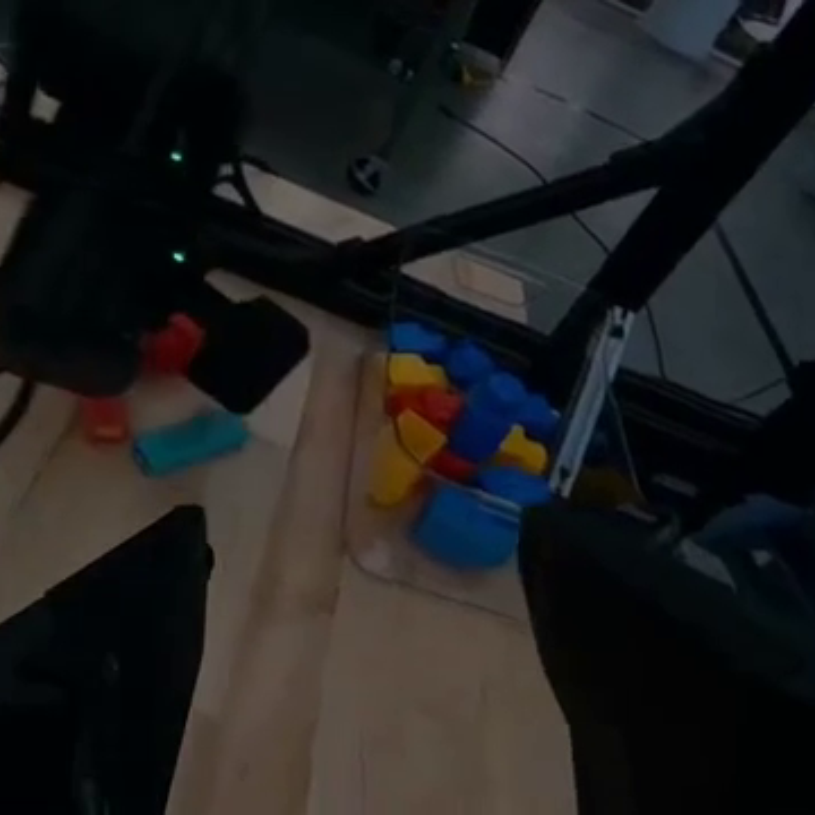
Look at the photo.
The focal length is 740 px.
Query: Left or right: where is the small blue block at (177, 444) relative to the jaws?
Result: left
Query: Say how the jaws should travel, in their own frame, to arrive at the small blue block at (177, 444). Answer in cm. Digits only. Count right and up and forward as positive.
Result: [-8.9, -11.4, 31.4]
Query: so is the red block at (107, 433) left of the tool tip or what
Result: yes
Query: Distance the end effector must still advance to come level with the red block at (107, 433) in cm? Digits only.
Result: 31.1
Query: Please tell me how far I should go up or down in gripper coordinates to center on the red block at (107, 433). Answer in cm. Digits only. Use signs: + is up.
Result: -10.5
